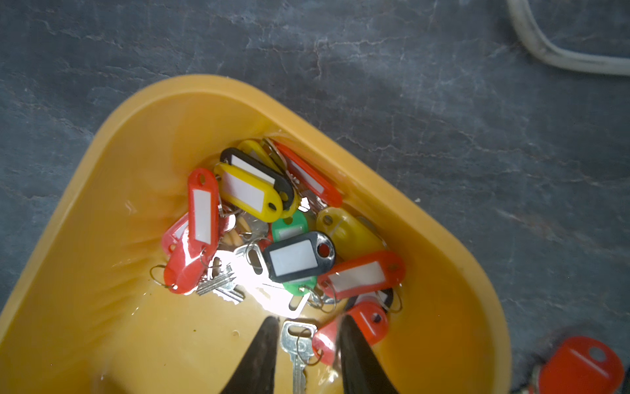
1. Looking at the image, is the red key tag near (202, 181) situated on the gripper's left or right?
left
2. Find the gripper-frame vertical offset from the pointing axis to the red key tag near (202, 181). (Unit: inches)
up 1.5 inches
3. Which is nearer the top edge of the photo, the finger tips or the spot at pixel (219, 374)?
the finger tips
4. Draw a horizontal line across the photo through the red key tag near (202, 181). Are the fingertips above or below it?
below
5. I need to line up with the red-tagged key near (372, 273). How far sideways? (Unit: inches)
right 1.3 inches
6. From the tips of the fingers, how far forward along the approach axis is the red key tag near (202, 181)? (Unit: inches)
approximately 2.1 inches
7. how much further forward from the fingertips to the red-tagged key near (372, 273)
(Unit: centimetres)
approximately 2.6 centimetres
